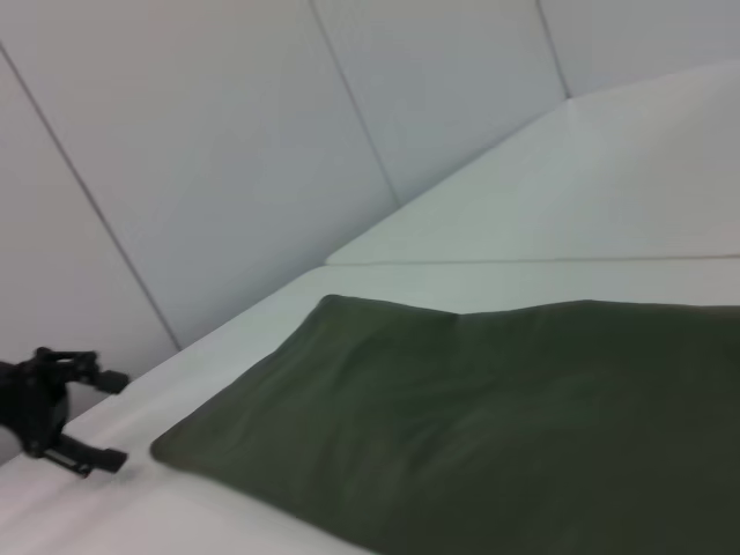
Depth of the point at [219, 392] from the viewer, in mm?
around 668 millimetres
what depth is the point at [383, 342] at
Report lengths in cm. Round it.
around 61 centimetres
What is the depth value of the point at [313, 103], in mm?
around 1013 millimetres
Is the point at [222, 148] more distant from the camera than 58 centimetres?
yes
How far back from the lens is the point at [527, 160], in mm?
around 1016 millimetres
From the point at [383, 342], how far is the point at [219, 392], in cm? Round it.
around 18 centimetres
